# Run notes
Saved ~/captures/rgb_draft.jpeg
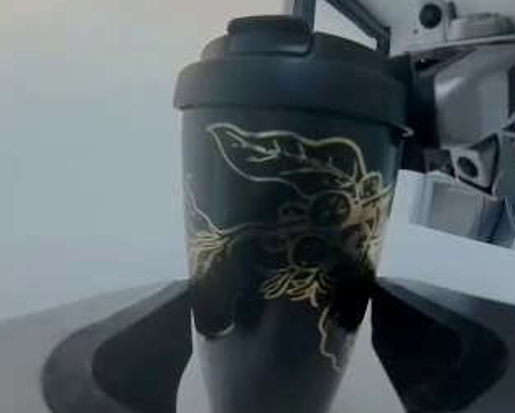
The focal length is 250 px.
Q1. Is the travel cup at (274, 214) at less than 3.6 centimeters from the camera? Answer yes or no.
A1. No.

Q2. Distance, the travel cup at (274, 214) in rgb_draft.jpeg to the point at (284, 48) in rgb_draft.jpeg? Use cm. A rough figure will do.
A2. 5

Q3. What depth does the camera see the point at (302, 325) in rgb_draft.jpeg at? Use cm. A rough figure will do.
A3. 9

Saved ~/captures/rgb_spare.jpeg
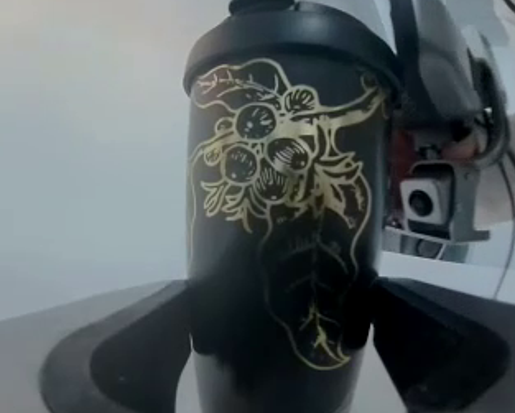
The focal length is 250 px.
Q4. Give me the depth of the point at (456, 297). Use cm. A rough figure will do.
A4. 7

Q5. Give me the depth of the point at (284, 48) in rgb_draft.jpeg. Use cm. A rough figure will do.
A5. 7

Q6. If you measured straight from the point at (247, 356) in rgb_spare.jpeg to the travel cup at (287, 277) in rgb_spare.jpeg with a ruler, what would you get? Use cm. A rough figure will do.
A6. 4

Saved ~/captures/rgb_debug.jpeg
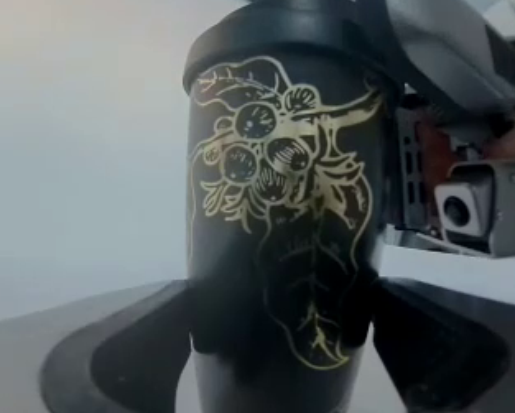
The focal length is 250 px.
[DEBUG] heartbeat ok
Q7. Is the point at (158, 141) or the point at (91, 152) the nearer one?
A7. point at (91, 152)

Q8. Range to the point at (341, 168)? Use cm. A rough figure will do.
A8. 8

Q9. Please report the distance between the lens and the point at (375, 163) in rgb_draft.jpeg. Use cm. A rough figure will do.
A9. 8

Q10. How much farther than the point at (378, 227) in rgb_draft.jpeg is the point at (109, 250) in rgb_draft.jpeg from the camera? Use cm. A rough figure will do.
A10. 33

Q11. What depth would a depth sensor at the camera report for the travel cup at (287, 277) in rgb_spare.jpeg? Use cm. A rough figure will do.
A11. 9

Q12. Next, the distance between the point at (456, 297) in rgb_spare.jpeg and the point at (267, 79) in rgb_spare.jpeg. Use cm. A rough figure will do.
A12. 10

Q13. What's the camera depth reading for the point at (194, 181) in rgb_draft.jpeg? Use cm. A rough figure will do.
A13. 9

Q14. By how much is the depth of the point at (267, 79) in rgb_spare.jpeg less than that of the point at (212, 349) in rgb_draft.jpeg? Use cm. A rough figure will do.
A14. 3

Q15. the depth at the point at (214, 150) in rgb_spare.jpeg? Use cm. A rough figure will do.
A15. 9

